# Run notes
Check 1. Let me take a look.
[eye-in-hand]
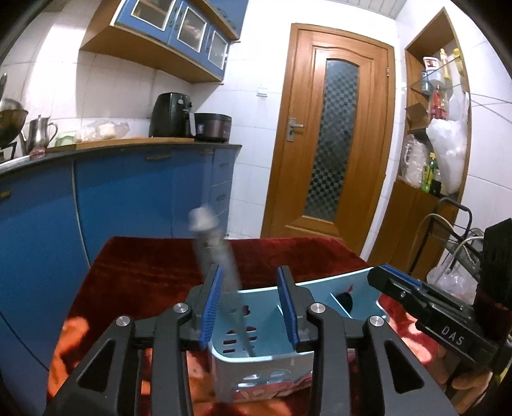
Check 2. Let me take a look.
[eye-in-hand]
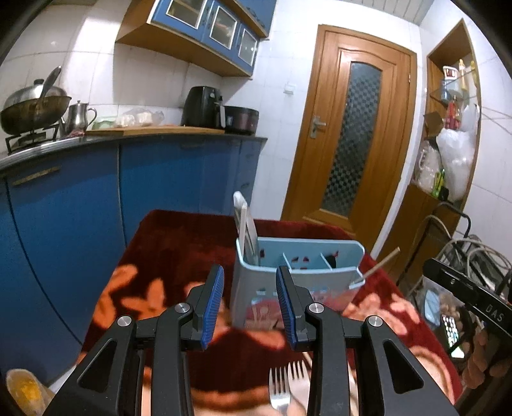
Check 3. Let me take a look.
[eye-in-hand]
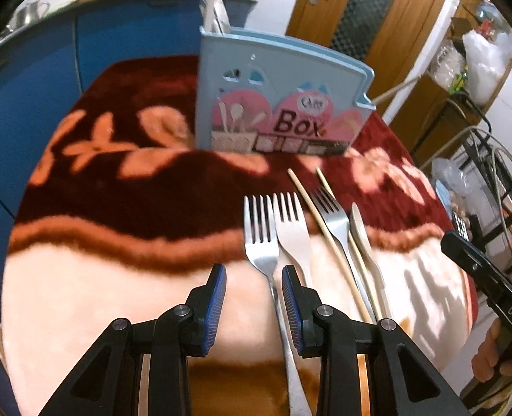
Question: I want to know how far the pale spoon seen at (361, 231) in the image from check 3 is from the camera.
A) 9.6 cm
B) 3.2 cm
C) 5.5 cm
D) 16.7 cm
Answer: D) 16.7 cm

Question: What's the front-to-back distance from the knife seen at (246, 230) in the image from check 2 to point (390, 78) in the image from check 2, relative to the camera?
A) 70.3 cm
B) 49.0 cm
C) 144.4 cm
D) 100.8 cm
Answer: A) 70.3 cm

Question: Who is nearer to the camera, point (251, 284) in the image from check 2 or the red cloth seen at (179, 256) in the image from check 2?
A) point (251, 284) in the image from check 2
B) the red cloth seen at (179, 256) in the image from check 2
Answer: A) point (251, 284) in the image from check 2

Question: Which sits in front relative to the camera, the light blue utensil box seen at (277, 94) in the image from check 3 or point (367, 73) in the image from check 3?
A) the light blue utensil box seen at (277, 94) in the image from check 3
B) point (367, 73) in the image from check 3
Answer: A) the light blue utensil box seen at (277, 94) in the image from check 3

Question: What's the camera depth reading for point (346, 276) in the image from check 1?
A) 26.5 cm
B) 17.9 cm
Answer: B) 17.9 cm

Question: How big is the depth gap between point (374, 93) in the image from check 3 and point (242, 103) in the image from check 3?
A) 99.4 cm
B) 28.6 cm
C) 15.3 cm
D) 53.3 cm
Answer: A) 99.4 cm

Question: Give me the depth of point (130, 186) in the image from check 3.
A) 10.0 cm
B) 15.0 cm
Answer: B) 15.0 cm

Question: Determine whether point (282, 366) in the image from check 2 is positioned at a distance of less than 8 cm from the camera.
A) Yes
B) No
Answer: B) No

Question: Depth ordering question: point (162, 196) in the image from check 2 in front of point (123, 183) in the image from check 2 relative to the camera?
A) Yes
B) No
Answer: B) No

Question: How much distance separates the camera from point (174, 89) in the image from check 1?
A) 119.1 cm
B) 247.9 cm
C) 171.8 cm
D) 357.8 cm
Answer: A) 119.1 cm

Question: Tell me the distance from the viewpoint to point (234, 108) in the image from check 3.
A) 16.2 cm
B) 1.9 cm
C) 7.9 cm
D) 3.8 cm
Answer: A) 16.2 cm

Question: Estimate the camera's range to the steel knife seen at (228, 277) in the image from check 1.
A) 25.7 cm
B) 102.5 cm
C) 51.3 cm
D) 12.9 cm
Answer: D) 12.9 cm

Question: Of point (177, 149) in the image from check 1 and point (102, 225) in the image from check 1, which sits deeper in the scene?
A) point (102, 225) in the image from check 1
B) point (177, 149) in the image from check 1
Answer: B) point (177, 149) in the image from check 1

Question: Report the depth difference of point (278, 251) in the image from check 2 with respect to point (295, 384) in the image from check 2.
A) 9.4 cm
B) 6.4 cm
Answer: A) 9.4 cm

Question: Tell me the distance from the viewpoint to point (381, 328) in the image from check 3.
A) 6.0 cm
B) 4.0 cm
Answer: A) 6.0 cm

